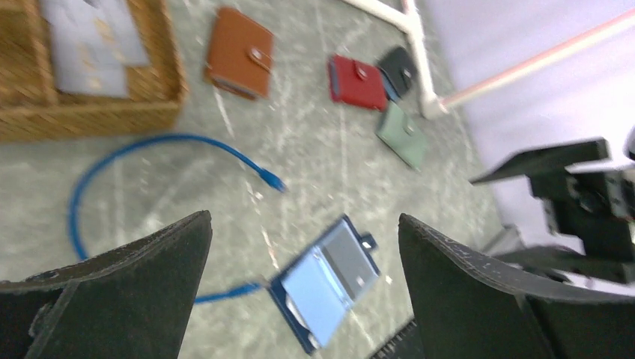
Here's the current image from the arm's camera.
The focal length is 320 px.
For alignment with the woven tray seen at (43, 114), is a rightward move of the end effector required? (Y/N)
N
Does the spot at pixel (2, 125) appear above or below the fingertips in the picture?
above
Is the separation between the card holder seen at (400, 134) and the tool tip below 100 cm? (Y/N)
Y
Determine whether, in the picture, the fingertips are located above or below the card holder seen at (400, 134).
below
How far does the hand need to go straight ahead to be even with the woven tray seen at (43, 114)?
10.2 cm
